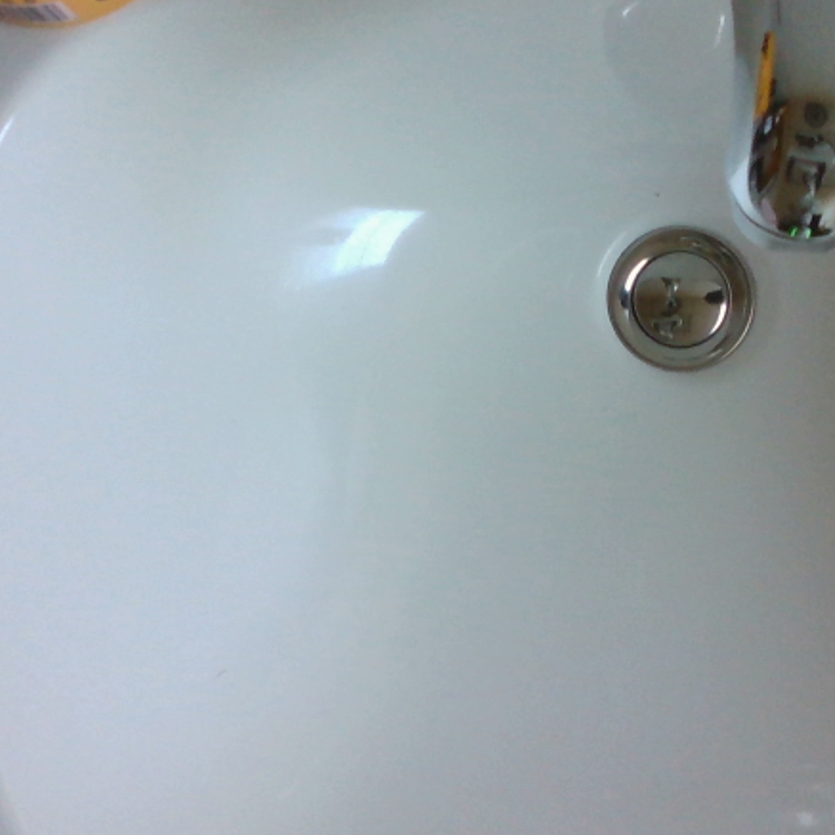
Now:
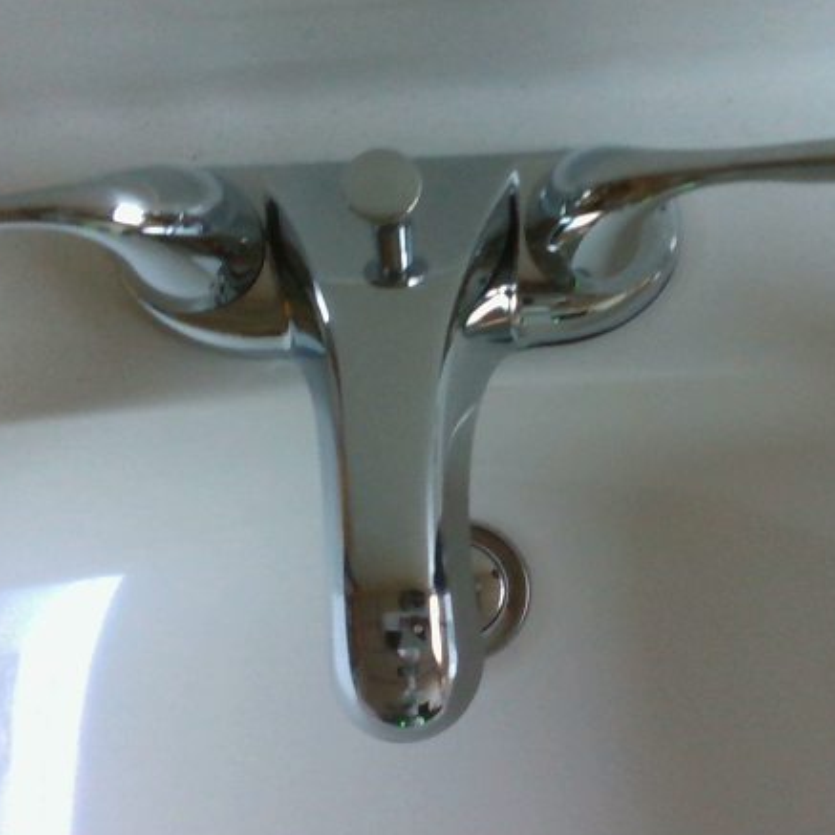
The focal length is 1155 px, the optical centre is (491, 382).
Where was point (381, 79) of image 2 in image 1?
out of view
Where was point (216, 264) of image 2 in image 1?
out of view
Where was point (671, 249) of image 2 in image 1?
out of view
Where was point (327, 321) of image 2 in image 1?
out of view
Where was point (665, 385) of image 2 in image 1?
out of view
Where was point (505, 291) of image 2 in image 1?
out of view
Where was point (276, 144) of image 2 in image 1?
out of view
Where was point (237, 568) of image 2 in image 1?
[558, 123]
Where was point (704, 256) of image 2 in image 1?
out of view
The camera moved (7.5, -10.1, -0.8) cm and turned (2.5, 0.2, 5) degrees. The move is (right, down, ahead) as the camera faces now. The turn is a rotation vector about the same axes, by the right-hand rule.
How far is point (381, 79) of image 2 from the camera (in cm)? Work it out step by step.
In image 1: out of view, so can't triangulate
Depth ~ 30.5 cm
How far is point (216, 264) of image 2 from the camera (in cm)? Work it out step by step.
In image 1: out of view, so can't triangulate
Depth ~ 27.1 cm
